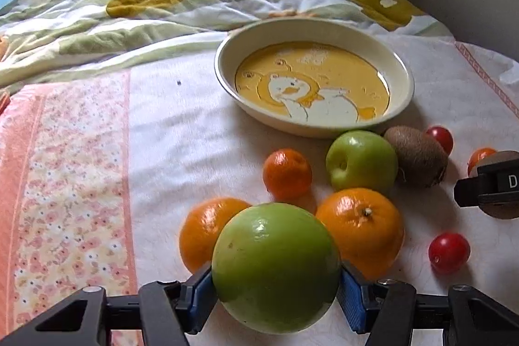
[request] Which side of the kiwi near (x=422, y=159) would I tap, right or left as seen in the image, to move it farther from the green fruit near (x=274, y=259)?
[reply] Left
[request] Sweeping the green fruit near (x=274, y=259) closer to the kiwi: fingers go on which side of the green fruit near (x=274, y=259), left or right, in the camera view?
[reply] Left
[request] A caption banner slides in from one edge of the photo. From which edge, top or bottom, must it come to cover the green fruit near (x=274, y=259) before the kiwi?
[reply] Bottom
